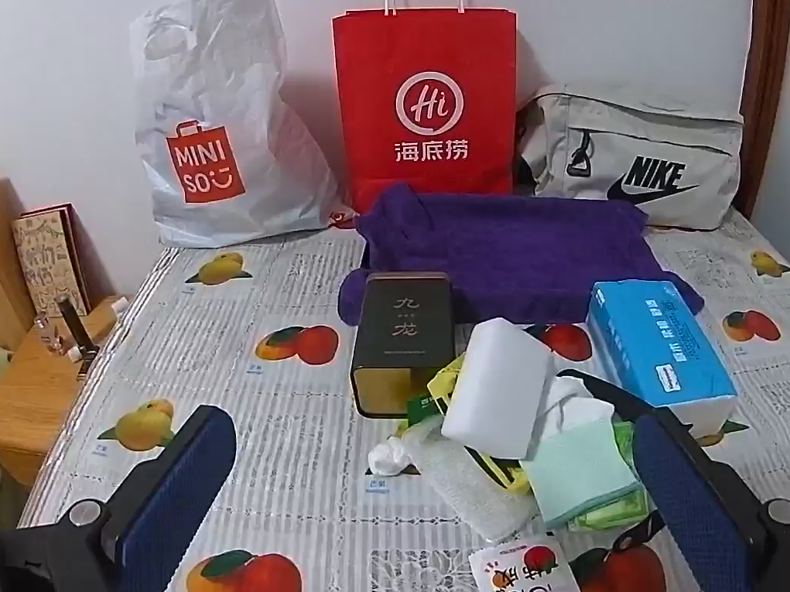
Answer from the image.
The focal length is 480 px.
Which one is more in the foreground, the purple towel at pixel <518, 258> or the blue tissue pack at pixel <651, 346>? blue tissue pack
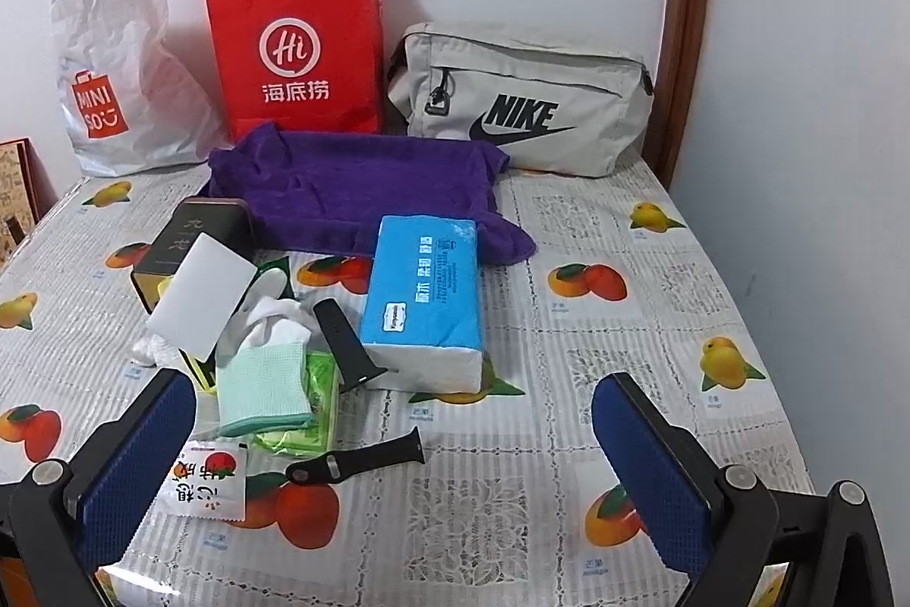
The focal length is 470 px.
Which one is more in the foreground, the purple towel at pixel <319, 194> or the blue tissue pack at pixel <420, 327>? blue tissue pack
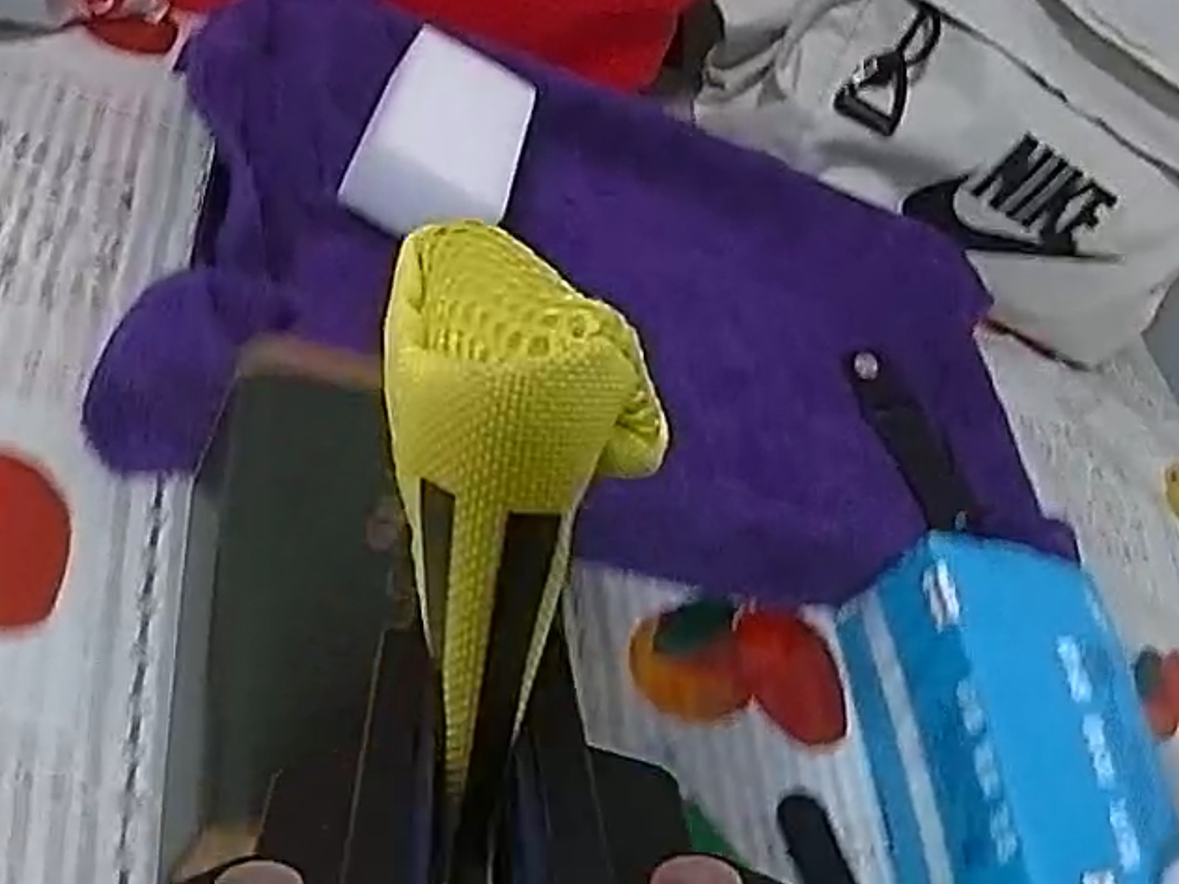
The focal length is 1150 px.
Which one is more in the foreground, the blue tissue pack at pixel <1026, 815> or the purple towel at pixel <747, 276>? blue tissue pack
